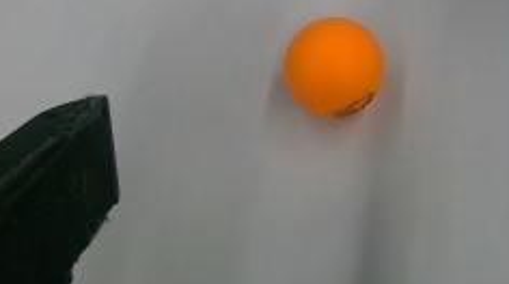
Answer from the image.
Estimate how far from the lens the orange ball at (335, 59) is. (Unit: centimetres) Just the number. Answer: 16.7
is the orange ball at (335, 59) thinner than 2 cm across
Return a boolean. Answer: False
